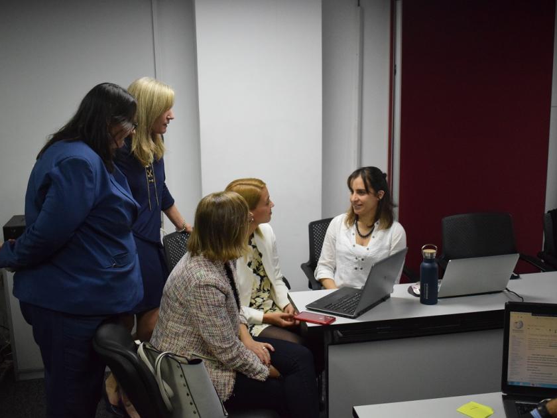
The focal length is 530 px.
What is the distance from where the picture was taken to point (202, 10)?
3.30 m

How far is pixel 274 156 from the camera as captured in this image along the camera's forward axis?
3.53 m

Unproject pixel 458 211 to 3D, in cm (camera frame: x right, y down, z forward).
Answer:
(136, 2, 402)

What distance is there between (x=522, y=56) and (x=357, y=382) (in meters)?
2.87

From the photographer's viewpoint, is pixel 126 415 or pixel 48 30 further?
pixel 48 30

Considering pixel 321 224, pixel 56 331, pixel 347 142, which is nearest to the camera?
pixel 56 331

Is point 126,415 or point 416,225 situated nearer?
point 126,415

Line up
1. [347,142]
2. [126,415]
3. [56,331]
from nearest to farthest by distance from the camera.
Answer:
[56,331], [126,415], [347,142]

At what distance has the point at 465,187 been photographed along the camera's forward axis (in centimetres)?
398

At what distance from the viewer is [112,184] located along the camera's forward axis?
182 cm

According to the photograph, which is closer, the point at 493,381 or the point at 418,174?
the point at 493,381

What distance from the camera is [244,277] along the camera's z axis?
2.58 m

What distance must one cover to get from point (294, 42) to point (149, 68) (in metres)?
0.96

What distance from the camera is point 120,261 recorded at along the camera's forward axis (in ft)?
6.03

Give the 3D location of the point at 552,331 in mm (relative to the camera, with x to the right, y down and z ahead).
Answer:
(823, 367, 1596)

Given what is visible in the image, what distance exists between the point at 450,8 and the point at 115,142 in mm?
2816

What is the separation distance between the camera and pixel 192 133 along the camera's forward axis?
3.61m

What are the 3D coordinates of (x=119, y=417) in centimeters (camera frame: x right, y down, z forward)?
(-69, 90, 231)

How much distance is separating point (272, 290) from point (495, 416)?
1.34 m

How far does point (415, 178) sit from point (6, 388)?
9.85 feet

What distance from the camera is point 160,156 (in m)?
2.54

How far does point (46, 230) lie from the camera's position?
1675 mm

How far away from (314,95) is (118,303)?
7.10 feet
